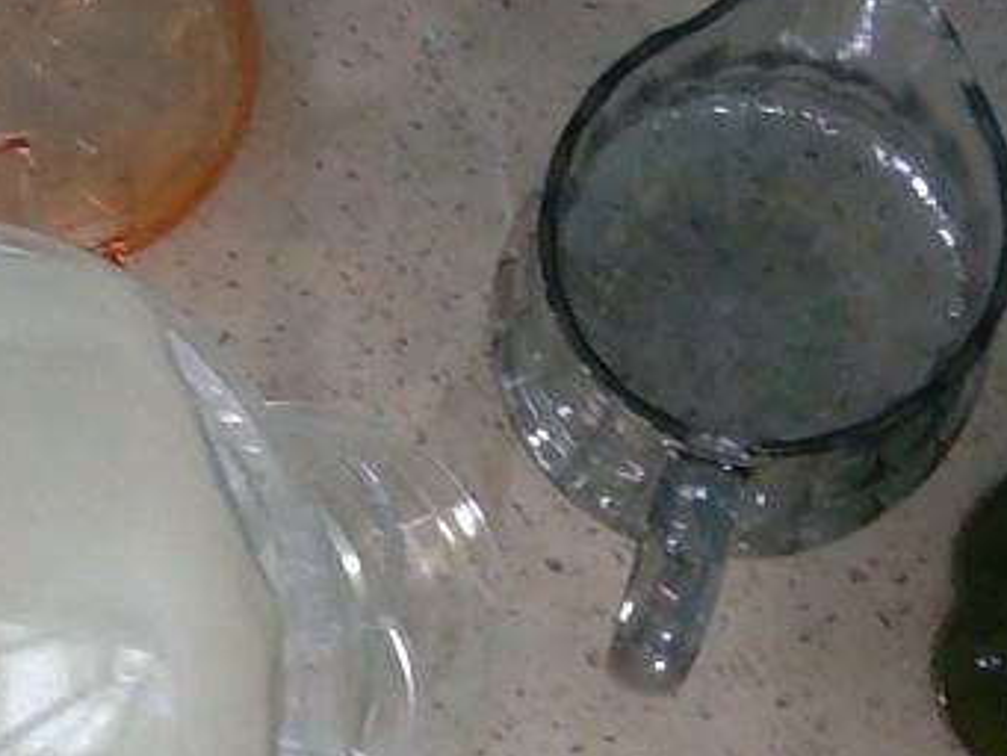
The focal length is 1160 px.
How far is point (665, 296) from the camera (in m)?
0.283
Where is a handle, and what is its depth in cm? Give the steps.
Pixel: (674, 586)
Endpoints: (632, 564), (717, 590)
Span in the image = √((717 - 632)² + (590 - 564)²) = 89 px
Physical span ≈ 1.5 cm
Depth = focal length · physical span / span in the image = 1160 · 1.5 / 89 = 19.6 cm
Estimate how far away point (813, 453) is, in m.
0.186
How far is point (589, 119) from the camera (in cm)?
19.4
